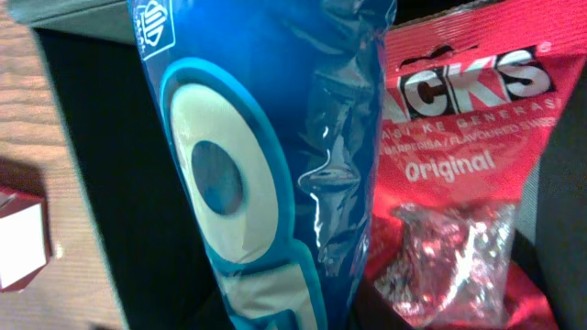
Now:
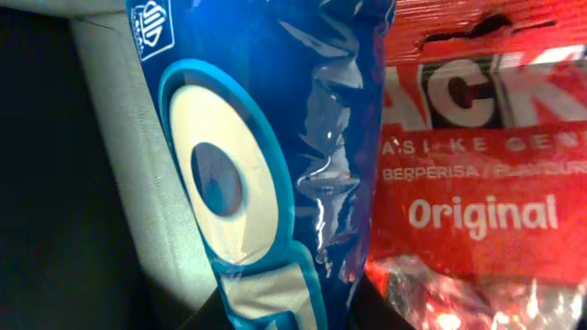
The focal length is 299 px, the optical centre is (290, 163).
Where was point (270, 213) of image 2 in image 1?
moved
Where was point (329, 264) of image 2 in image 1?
moved
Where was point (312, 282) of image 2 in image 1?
moved
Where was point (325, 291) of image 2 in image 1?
on the gripper
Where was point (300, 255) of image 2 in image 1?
moved
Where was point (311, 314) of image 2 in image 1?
moved
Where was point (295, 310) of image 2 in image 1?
moved
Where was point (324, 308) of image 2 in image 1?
on the gripper
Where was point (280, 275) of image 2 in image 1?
moved
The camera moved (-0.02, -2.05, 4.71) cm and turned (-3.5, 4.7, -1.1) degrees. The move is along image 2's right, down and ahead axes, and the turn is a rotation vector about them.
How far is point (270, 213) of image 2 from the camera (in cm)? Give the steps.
In image 1: it moved, so can't triangulate
Estimated depth: about 5.6 cm
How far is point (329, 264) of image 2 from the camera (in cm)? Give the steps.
In image 1: it moved, so can't triangulate
Estimated depth: about 5.8 cm
